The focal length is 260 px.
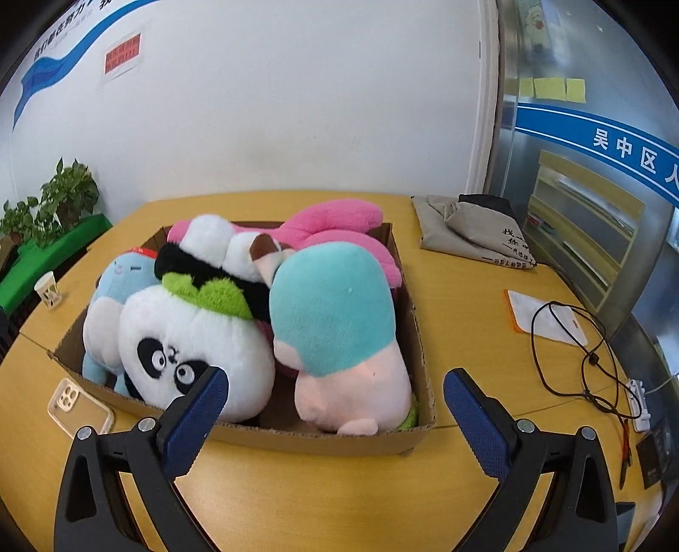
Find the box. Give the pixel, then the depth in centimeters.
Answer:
(323,440), 18.3 centimeters

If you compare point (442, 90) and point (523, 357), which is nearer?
point (523, 357)

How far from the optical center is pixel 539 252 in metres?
0.623

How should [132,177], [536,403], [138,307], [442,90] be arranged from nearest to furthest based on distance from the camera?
[138,307]
[536,403]
[442,90]
[132,177]

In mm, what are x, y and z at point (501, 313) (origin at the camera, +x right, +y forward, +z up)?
(297, 404, -40)

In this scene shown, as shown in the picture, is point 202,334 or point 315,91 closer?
point 202,334

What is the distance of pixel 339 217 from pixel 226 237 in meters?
0.162

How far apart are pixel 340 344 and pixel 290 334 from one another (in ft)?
0.122

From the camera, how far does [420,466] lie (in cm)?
21.9

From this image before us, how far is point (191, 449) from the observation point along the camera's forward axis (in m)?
0.067

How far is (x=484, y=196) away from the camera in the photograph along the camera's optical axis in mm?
728

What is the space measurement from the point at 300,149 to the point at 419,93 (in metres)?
0.431

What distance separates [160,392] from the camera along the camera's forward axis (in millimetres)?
177

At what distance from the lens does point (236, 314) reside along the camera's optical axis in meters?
0.211

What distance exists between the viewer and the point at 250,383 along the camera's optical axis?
0.200m

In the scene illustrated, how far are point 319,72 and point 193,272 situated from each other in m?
0.772

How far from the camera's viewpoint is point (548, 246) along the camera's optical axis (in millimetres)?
591

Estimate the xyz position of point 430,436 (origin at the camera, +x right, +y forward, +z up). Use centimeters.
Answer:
(10.4, 24.6, -16.1)

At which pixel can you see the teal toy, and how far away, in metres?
(335,314), 0.187 metres

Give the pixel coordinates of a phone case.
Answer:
(79,410)
